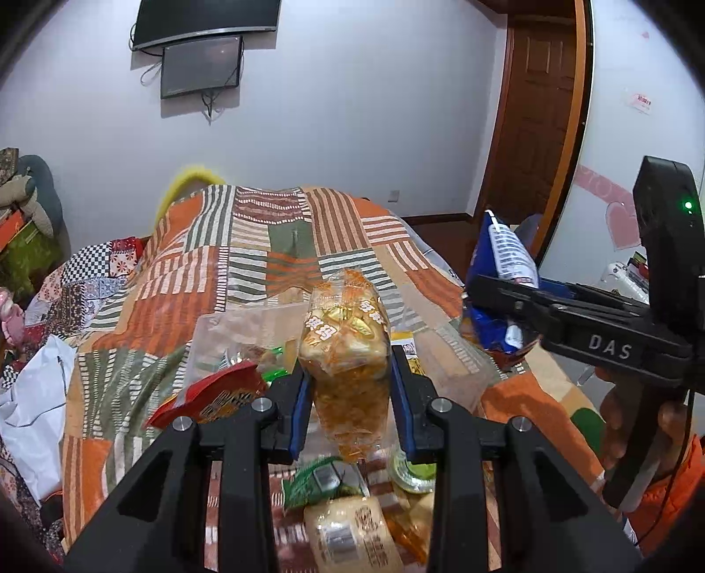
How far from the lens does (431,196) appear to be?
198.7 cm

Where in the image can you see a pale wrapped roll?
(352,535)

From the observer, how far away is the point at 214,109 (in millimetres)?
1001

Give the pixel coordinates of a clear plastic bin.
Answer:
[233,331]

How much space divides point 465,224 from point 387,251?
6.282 feet

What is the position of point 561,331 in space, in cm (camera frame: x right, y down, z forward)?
(8.3, 1.9, 8.4)

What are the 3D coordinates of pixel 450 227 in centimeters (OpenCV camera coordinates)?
(81.0, -47.9, 212.6)

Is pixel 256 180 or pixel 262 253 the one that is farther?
pixel 256 180

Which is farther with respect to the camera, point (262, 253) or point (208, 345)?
point (262, 253)

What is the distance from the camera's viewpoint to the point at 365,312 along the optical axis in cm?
10.6

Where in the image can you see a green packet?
(324,478)

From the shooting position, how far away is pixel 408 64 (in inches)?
48.73

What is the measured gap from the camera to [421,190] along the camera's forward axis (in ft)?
6.258

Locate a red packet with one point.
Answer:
(211, 394)

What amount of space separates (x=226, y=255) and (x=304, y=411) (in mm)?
454

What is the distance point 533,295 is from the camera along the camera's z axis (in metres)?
0.113

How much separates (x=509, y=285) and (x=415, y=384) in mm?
81

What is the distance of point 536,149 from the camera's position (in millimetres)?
1421

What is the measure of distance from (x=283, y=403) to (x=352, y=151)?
1.640m

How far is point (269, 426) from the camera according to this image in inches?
2.81

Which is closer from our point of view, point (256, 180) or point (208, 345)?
point (208, 345)
